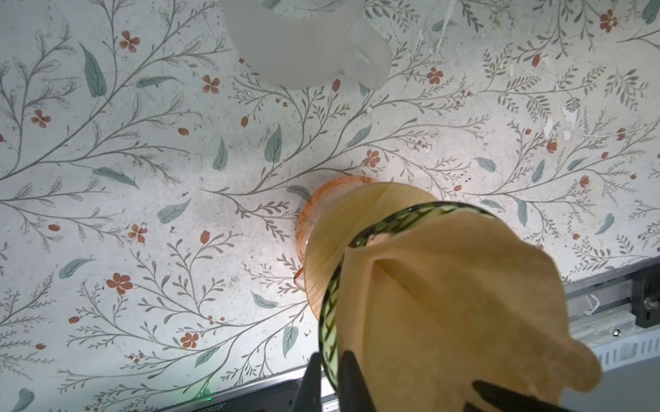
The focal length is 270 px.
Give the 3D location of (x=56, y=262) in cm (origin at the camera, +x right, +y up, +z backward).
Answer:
(-23.0, -4.5, -22.5)

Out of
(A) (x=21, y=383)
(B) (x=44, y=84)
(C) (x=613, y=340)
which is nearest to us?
(B) (x=44, y=84)

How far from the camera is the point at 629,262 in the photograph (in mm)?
312

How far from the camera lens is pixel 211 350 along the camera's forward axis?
257 mm

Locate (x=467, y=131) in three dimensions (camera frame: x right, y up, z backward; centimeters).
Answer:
(13.2, 6.6, -25.9)

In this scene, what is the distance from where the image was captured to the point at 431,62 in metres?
0.244

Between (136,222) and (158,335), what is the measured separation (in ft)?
0.335

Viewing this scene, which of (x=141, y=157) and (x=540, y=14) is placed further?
(x=540, y=14)

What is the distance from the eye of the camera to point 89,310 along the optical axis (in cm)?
23.5

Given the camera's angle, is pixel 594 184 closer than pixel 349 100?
No

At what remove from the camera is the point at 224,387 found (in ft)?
0.871

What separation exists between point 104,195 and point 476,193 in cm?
33.7

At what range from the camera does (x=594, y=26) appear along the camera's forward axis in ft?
0.850

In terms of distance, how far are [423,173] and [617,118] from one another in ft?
0.708

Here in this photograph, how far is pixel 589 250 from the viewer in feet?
0.990

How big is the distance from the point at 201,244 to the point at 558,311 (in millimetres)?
246

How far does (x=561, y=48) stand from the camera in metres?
0.258
